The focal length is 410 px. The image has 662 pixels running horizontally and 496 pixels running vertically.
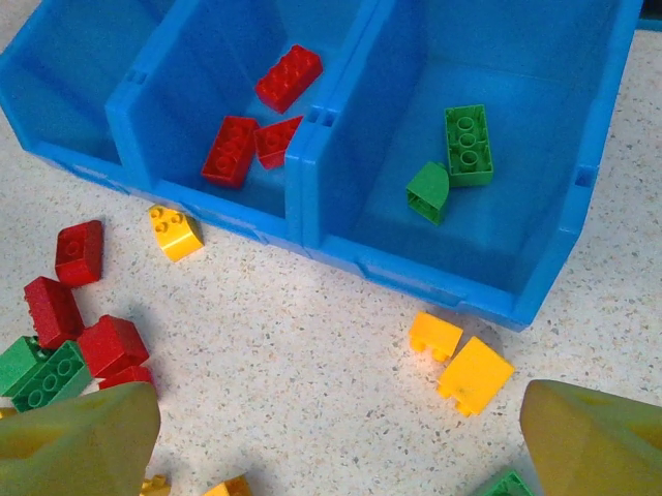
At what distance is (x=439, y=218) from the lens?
0.307 m

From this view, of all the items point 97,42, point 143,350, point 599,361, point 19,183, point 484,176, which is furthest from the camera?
point 19,183

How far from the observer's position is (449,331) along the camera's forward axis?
265mm

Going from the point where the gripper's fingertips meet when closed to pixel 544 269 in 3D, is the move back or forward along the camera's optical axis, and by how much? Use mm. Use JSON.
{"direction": "forward", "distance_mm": 116}

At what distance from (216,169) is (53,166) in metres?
0.220

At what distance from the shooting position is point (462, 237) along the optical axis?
1.031 ft

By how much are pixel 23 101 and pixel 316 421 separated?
0.376 meters

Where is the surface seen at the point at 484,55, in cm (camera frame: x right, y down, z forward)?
(13.2, -17.2, 35.0)

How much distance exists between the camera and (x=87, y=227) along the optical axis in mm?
376

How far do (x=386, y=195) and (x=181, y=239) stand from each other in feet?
0.595

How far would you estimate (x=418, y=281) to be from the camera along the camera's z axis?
25.9cm

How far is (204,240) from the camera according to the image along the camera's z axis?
368mm

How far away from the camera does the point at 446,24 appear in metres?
0.337

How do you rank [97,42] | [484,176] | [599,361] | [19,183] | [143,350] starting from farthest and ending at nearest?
[19,183], [97,42], [143,350], [484,176], [599,361]

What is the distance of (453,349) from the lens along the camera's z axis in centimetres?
26.1

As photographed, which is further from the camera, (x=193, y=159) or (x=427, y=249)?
(x=193, y=159)

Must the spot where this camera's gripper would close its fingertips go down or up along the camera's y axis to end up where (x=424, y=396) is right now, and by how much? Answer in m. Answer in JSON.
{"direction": "down", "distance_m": 0.067}

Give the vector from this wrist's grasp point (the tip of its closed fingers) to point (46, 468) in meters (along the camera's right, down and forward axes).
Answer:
(-0.044, -0.002, -0.034)

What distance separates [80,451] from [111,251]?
0.364 metres

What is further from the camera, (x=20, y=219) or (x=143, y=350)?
(x=20, y=219)

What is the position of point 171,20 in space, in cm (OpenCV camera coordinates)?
(-12.5, -18.0, 31.1)

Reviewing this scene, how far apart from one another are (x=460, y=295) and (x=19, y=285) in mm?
417

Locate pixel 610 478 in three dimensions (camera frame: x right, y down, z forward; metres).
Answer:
(0.045, 0.037, 0.065)

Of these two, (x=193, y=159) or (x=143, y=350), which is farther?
(x=193, y=159)

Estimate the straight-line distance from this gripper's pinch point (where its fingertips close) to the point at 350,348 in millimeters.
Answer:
217

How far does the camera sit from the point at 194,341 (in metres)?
0.336
